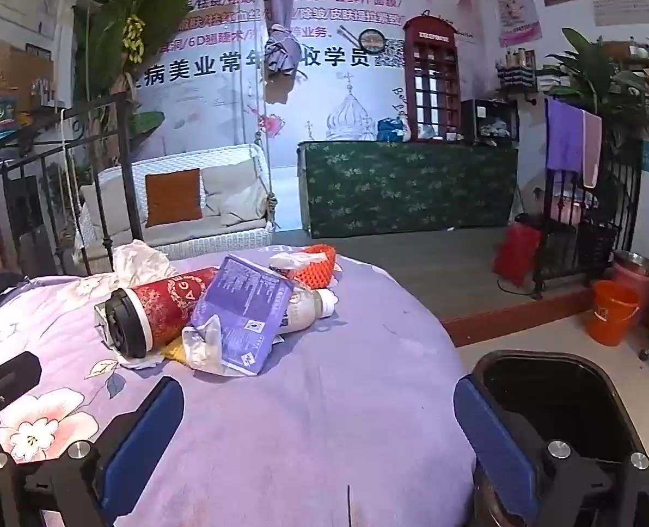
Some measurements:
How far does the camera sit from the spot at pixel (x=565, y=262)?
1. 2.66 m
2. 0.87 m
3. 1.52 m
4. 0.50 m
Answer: 3
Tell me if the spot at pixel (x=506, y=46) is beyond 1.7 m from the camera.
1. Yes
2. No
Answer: 1
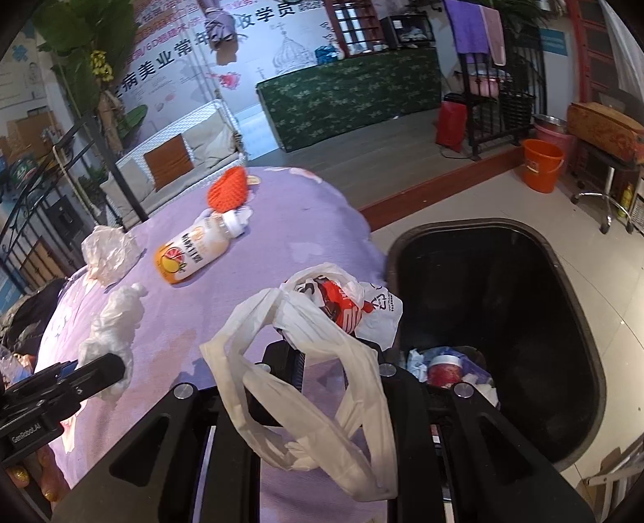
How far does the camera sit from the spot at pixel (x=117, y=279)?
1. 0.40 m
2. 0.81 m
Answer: 1
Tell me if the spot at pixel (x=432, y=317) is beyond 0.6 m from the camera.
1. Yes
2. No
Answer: 2
